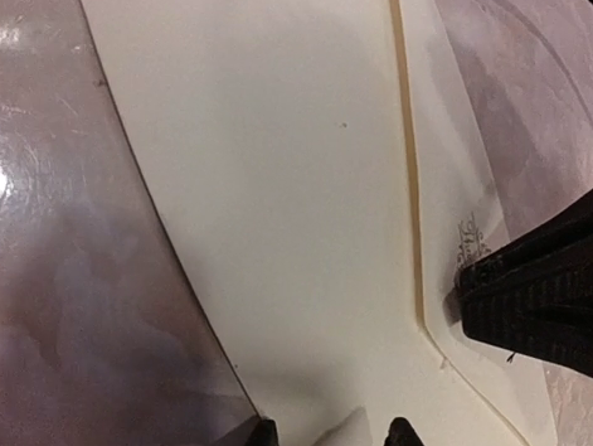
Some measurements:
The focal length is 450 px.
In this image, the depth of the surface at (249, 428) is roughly 0.096 m.
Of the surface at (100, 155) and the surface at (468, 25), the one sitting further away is the surface at (468, 25).
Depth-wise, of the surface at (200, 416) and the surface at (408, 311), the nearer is the surface at (200, 416).
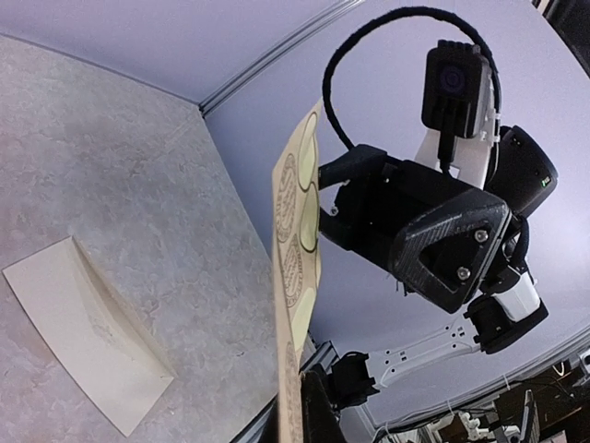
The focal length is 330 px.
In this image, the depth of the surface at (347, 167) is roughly 0.169 m.
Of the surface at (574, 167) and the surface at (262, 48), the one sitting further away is the surface at (262, 48).
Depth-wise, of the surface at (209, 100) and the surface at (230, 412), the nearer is the surface at (230, 412).
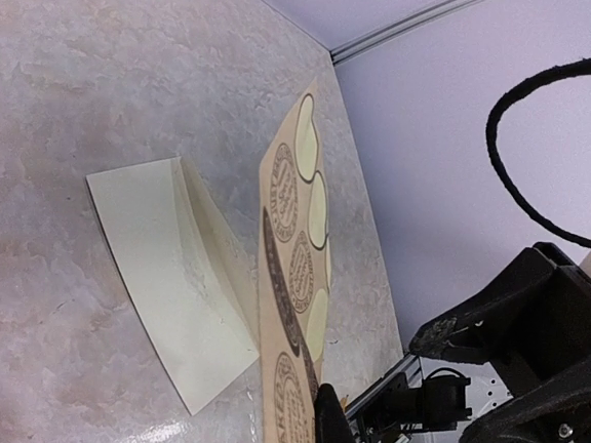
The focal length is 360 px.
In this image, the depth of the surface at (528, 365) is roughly 0.143 m.
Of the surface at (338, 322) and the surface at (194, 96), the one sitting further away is the surface at (338, 322).
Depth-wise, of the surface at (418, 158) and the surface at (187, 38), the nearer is the surface at (187, 38).
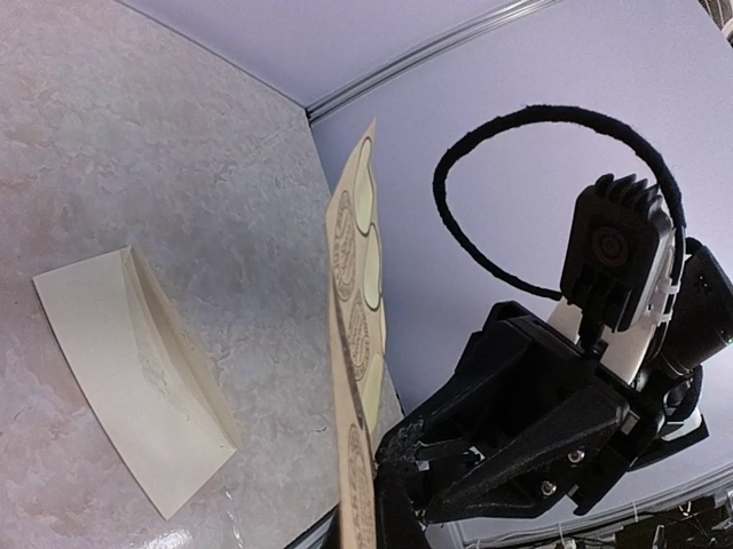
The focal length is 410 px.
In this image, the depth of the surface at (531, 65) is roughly 0.693 m.
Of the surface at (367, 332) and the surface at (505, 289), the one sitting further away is the surface at (505, 289).
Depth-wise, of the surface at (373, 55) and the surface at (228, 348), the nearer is the surface at (228, 348).
